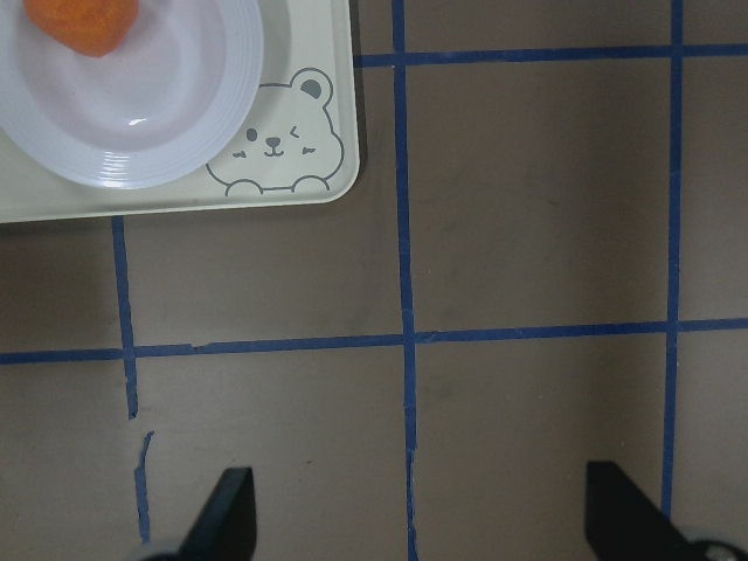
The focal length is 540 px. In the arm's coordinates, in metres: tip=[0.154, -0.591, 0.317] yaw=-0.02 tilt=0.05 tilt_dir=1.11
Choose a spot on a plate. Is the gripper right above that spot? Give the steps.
Plate: pixel (177, 130)
Spot straight below the gripper: (384, 329)
Offset right in the image ≈ -0.168 m
Offset up in the image ≈ 0.171 m
Image right, in the arm's axes = (cos(yaw), sin(yaw)) = (cos(-0.02), sin(-0.02)) = (1.000, -0.020)
Image up, in the arm's axes = (-sin(yaw), cos(yaw)) = (0.020, 1.000)
Move = offset right × image right + offset up × image up = -0.168 × (1.000, -0.020) + 0.171 × (0.020, 1.000) = (-0.165, 0.174) m
Goal = tip + move = (0.154, -0.591) + (-0.165, 0.174) = (-0.011, -0.417) m
Distance to move = √((-0.165)² + 0.174²) = 0.240 m
Lined up (within 0.02 m)? 0.240 ≥ 0.02, so no
